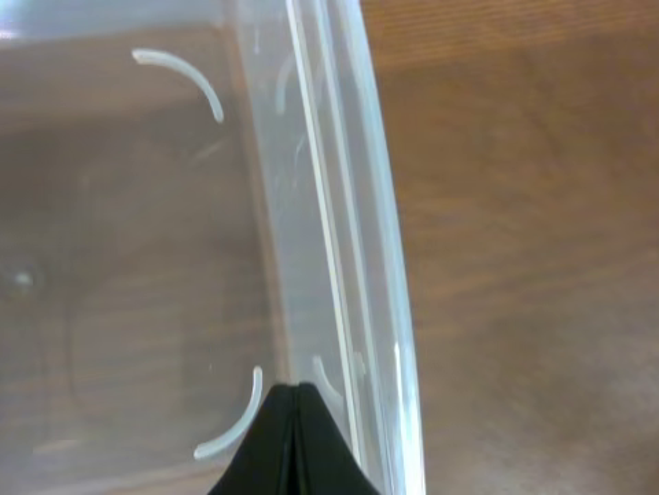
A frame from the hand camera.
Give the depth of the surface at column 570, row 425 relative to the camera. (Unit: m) Approximately 0.184 meters
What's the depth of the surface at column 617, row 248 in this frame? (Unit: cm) Approximately 18.8 centimeters
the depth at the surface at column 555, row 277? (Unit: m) Approximately 0.184 meters
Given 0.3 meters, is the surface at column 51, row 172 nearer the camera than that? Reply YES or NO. YES
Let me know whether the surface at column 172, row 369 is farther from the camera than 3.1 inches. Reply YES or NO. YES
